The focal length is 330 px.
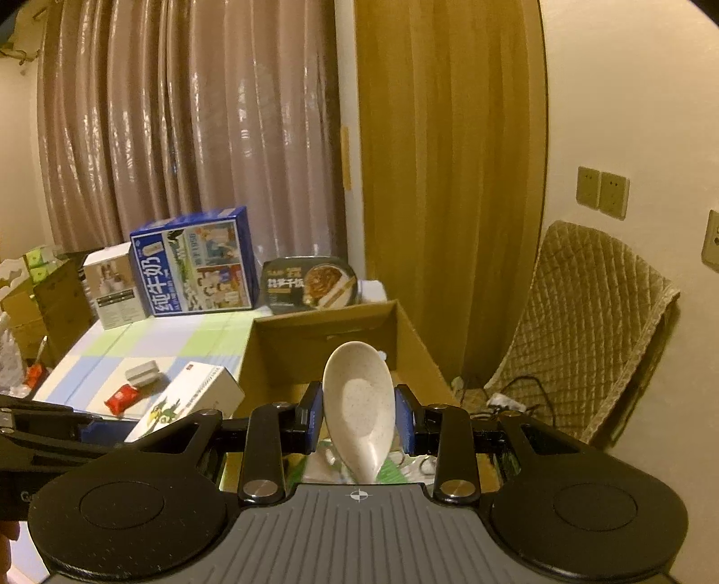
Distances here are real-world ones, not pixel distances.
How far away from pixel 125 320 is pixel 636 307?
112.1 centimetres

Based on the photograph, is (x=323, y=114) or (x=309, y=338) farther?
(x=323, y=114)

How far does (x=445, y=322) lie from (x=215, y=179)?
126.3 centimetres

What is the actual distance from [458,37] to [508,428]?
87.1cm

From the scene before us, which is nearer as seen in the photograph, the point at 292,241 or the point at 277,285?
the point at 277,285

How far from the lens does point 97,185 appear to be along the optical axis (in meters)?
1.298

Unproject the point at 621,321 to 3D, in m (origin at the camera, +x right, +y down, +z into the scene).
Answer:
(0.489, 0.021, 0.486)

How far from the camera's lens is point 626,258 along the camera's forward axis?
47.9cm

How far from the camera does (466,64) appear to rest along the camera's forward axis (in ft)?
2.026

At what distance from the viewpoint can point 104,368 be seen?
0.564 meters

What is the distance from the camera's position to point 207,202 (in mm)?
1464

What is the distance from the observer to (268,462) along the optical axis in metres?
0.066

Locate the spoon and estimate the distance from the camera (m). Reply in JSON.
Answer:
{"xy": [358, 404], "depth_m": 0.142}

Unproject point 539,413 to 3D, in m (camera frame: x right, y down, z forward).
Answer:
(0.456, 0.261, 0.739)

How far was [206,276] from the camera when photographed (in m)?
0.706

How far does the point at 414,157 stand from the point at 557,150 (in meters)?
0.392

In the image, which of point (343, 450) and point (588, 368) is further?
point (588, 368)

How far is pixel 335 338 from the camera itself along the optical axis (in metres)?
0.495
